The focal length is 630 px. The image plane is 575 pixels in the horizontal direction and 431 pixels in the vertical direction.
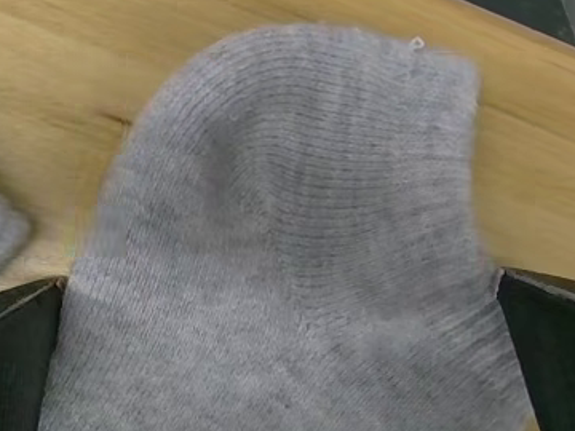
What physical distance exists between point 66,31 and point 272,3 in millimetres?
33

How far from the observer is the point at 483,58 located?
0.362 feet

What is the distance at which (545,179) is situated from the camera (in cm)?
11.2

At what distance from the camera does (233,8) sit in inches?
3.98

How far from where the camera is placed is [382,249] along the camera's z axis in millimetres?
102

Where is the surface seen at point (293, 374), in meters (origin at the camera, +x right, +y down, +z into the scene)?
(0.001, 0.025, 0.099)

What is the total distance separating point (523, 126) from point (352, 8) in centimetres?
3.6

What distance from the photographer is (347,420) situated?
101 millimetres

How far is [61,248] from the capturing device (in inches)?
3.71

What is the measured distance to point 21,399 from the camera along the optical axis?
0.256ft

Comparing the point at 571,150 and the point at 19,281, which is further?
the point at 571,150

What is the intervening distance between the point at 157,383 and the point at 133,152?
0.036 meters

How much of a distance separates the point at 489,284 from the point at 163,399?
0.056m

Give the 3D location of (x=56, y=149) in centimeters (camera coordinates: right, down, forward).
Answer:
(-3.6, -1.0, 9.5)

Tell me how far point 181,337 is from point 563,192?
7.0cm

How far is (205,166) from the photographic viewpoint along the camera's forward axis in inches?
3.77

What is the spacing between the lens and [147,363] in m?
0.095

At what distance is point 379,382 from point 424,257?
2.1cm

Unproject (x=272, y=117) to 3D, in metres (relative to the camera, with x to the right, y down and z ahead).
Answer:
(-0.002, -0.015, 0.097)
